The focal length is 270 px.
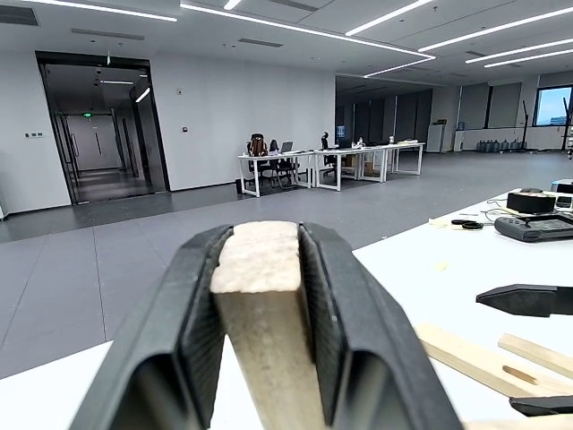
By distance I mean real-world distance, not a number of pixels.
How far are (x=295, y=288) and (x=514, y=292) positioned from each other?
0.263 metres

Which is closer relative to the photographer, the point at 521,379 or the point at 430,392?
the point at 430,392

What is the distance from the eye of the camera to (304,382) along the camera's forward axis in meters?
0.079

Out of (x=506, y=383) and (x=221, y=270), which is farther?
(x=506, y=383)

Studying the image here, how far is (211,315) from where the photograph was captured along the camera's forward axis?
2.65 inches

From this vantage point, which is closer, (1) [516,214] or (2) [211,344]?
(2) [211,344]

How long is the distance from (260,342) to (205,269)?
0.083 feet

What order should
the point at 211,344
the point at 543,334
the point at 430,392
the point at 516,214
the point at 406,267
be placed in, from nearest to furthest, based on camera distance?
the point at 430,392 → the point at 211,344 → the point at 543,334 → the point at 406,267 → the point at 516,214

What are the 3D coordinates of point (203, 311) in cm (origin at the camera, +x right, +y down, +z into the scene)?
(-1.9, 2.0, 6.3)

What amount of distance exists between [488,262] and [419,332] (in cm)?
32.8

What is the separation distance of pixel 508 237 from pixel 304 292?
814 mm

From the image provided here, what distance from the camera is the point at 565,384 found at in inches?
10.48

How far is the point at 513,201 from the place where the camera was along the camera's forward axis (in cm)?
79.1

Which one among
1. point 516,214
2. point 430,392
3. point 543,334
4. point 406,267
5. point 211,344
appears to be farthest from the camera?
point 516,214

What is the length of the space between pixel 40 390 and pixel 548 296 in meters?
0.494

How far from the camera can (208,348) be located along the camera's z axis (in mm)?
64

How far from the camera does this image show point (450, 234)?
70.9cm

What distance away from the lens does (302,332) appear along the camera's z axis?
0.235 feet

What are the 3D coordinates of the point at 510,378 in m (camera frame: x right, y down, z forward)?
(0.230, 0.155, 0.274)

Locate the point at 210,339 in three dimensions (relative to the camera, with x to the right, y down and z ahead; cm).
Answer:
(-1.8, 2.8, 6.6)

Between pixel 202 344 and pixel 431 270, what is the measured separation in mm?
555

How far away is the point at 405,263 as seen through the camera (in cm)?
55.3

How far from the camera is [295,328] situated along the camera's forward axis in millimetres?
71
